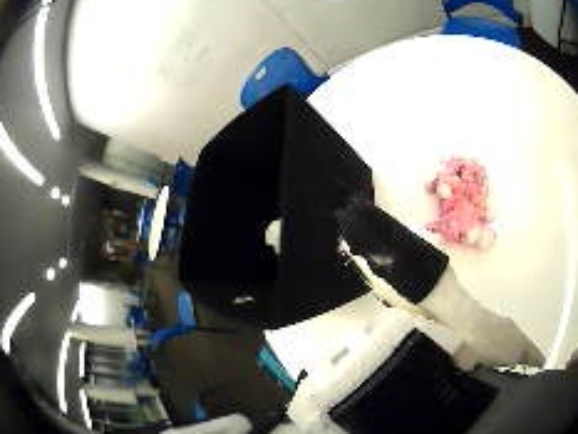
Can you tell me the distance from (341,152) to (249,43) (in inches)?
75.12

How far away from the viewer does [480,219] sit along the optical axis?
0.670 feet

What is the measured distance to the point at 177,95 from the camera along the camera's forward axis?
1.978 metres

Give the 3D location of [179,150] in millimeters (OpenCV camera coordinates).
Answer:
(-2361, -1356, 3524)

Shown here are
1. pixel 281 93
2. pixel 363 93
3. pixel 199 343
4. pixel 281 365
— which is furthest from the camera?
pixel 199 343

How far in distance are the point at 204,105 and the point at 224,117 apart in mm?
366

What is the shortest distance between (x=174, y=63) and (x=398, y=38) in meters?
2.327

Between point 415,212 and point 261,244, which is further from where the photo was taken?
point 261,244

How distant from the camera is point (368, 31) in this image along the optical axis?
1.020 metres

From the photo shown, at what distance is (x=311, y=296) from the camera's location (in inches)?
6.87

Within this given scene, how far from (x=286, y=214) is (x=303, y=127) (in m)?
0.112

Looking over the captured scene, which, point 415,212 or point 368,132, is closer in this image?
point 415,212

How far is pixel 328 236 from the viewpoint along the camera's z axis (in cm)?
21.1

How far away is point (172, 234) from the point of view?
2.967 meters

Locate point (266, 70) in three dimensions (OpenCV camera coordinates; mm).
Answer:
(-154, -839, 882)

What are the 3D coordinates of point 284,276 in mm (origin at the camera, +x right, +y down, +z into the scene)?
(-5, 49, 151)

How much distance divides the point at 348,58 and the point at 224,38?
1.237 m

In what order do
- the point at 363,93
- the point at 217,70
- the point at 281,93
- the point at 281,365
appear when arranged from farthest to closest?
1. the point at 217,70
2. the point at 281,365
3. the point at 363,93
4. the point at 281,93

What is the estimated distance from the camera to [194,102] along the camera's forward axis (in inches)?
84.99

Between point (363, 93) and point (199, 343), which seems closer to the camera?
point (363, 93)

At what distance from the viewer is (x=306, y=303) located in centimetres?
16.8

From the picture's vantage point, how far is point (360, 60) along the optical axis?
0.479 metres

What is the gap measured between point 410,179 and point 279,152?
283mm
